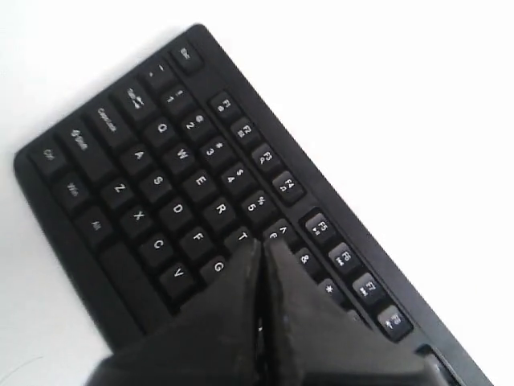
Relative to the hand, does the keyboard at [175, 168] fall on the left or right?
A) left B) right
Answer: A) left
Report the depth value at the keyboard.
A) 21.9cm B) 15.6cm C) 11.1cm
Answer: A) 21.9cm
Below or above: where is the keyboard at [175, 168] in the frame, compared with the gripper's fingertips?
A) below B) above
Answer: B) above
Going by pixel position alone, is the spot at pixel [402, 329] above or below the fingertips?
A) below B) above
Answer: A) below
